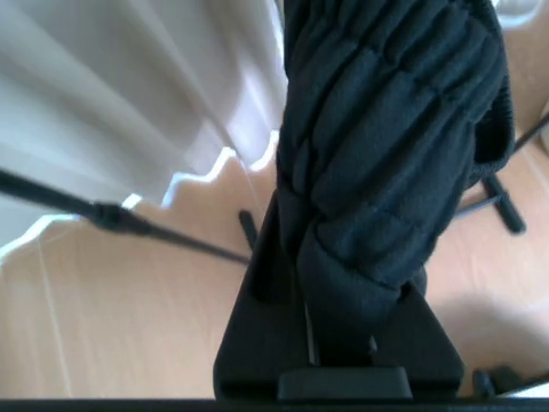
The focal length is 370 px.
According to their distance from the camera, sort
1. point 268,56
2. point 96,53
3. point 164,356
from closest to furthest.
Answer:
point 96,53 → point 268,56 → point 164,356

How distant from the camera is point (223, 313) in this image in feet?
4.055

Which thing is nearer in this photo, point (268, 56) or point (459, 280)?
point (268, 56)

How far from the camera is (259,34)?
81.5 centimetres

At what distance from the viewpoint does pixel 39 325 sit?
1.373 metres

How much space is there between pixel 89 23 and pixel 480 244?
115.0 centimetres

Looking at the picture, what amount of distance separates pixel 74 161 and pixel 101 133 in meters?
0.137

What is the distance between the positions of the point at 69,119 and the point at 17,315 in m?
0.921

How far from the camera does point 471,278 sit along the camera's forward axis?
1099 millimetres

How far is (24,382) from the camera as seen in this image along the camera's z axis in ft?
4.324

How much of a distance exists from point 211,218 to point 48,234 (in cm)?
66.7

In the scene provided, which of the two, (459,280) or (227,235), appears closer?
(459,280)

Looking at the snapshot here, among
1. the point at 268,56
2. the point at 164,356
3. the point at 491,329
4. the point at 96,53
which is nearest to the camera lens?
the point at 96,53

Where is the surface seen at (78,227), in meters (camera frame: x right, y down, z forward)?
(-0.746, 0.081, 1.440)

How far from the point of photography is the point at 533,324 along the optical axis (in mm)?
1035

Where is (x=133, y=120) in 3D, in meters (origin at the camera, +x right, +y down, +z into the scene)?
(-0.364, -0.220, 0.974)

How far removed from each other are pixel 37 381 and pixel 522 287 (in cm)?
161.4

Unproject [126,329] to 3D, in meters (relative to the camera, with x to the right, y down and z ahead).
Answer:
(-0.510, 0.425, 1.299)

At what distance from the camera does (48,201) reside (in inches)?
12.89

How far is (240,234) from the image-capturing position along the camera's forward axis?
50.95 inches

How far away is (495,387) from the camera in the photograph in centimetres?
85.0

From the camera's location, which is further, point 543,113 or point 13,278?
point 13,278

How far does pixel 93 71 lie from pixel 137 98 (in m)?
0.133
